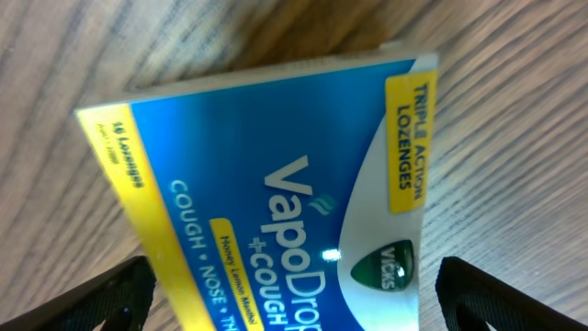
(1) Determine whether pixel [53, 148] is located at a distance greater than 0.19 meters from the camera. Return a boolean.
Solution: false
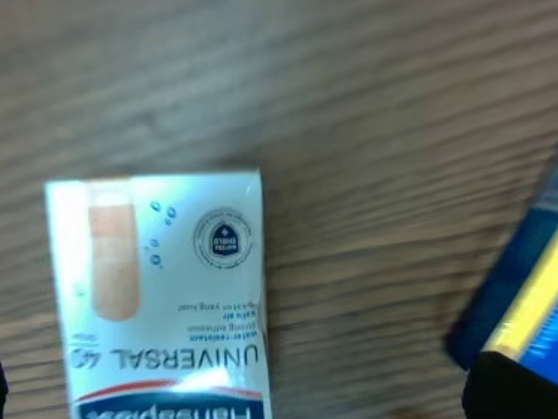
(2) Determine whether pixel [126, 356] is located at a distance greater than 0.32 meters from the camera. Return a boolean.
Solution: false
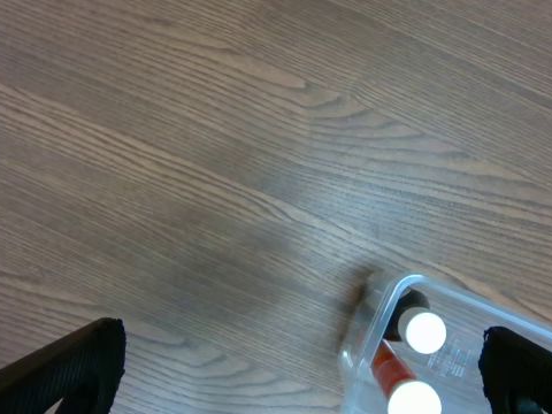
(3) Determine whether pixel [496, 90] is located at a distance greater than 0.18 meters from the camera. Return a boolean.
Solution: true
